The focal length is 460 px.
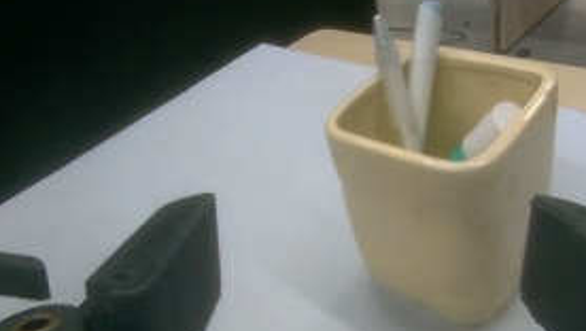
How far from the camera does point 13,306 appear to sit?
34.1 centimetres

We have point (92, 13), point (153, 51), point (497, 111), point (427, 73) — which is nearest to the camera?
point (497, 111)

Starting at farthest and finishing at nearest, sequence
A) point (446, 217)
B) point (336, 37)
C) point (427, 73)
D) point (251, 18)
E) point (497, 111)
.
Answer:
1. point (251, 18)
2. point (336, 37)
3. point (427, 73)
4. point (497, 111)
5. point (446, 217)

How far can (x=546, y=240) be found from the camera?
0.087 metres

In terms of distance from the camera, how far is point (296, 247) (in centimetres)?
31.1

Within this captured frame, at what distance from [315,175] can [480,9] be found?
77.08 inches

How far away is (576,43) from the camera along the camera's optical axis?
1.603 metres

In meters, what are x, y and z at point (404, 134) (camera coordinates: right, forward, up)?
(0.055, 0.225, 0.015)

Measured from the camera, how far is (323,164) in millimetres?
375

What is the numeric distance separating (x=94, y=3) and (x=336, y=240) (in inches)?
28.87

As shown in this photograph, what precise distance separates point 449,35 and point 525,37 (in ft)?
0.994

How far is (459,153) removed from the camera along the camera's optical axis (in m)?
0.227

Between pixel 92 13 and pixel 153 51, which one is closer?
pixel 92 13

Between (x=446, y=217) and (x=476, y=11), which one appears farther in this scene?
(x=476, y=11)

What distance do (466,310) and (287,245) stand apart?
13.4 centimetres

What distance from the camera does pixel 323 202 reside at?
0.338 metres

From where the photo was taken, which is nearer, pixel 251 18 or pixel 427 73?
pixel 427 73

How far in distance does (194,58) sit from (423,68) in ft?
2.886

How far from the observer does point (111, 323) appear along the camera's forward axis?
0.065 m

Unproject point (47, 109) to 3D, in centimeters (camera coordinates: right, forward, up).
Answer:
(-41.1, 81.3, 9.3)

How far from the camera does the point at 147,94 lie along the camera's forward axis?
3.151 feet

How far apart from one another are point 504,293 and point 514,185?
0.222 feet

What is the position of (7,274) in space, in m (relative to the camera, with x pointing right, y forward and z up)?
(-0.146, 0.244, -0.057)
